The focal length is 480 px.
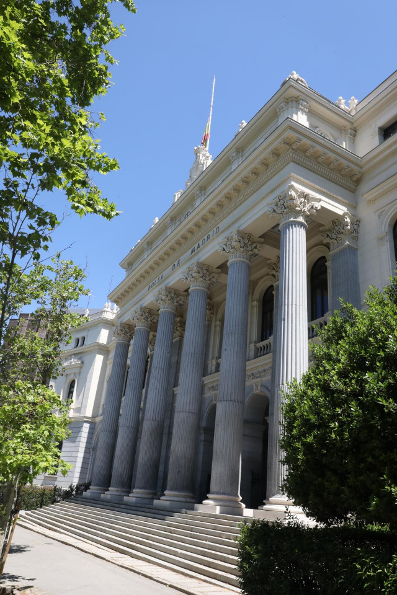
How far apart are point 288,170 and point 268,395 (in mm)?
8961

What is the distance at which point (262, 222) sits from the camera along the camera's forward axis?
17781mm

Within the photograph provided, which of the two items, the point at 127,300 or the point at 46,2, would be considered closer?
the point at 46,2

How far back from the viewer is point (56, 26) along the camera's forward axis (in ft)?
26.1

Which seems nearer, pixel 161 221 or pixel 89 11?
pixel 89 11

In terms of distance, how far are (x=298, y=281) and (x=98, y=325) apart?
99.6 ft

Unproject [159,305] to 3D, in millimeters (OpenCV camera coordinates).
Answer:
(-2077, 449, 25484)

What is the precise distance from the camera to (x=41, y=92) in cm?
768

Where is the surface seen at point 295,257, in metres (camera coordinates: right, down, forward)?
(3.10, -1.28, 15.20)

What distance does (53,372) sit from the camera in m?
14.3

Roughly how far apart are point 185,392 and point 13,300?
30.1 ft

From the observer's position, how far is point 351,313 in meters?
9.03

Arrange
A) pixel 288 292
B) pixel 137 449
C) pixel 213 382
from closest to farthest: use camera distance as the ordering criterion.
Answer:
pixel 288 292 < pixel 213 382 < pixel 137 449

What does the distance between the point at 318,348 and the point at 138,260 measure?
23983 millimetres

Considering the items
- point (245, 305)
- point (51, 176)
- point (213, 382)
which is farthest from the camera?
point (213, 382)

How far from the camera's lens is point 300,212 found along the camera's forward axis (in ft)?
51.9

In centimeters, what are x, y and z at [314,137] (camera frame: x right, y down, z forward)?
(399, -550, 1631)

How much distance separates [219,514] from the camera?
560 inches

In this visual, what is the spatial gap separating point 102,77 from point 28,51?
1.24 m

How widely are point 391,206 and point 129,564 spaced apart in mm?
13270

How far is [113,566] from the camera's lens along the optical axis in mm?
11438

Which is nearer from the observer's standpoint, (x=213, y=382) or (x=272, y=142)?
(x=272, y=142)

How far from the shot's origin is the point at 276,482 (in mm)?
12703
